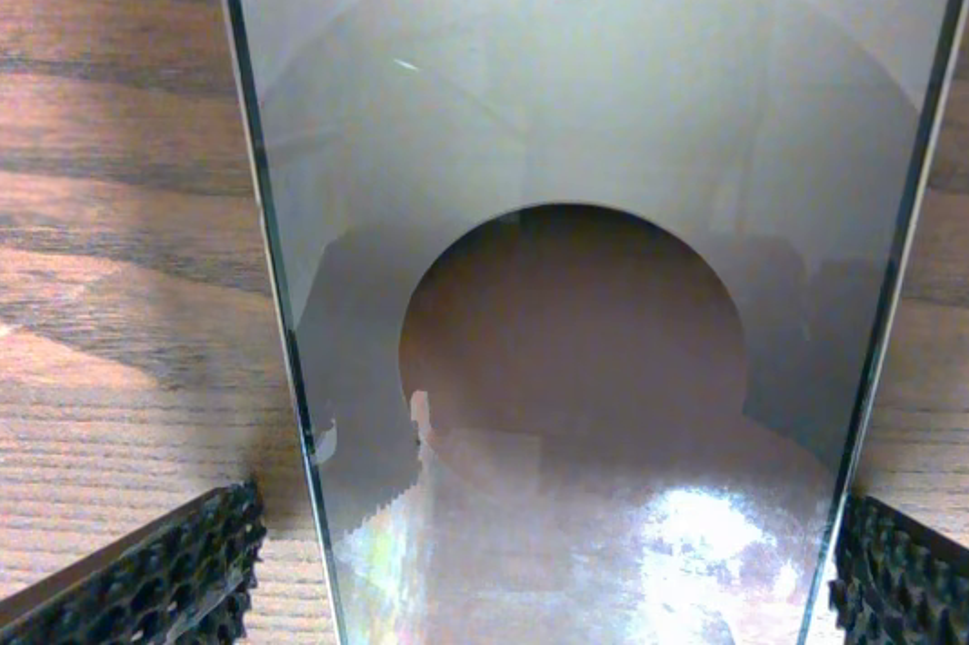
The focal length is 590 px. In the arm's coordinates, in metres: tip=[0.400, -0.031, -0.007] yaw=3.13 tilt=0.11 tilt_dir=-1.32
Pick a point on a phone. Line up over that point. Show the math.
Phone: at (593, 180)
Going straight down, the gripper lands at: (552, 528)
Gap right in the picture: about 0.005 m
Gap up in the picture: about 0.055 m
Picture right, in the arm's axes = (cos(yaw), sin(yaw)) = (cos(3.13), sin(3.13)) = (-1.000, 0.012)
Picture up, in the arm's axes = (-sin(yaw), cos(yaw)) = (-0.012, -1.000)
Move = gap right * picture right + gap up * picture up = 0.005 * (-1.000, 0.012) + 0.055 * (-0.012, -1.000) = (-0.006, -0.055) m
Target = tip + move = (0.400, -0.031) + (-0.006, -0.055) = (0.394, -0.086) m
Length of the move = sqrt((-0.006)^2 + (-0.055)^2) = 0.055 m
Lined up before the move (within 0.02 m)? 0.055 >= 0.02, so no
